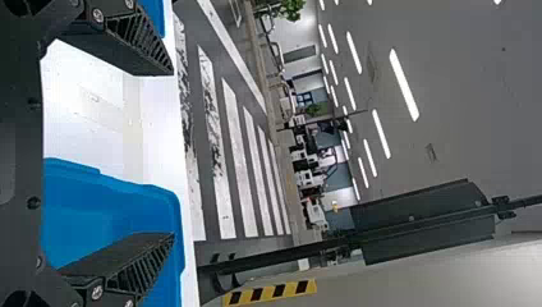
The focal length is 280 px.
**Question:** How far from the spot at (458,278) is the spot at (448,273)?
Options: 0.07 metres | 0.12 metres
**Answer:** 0.07 metres

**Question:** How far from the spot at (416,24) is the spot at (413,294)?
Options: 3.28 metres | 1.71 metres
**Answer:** 3.28 metres

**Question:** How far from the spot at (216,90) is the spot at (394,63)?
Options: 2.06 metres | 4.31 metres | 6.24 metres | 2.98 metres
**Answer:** 2.98 metres

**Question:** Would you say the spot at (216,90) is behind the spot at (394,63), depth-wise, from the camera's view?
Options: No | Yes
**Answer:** No

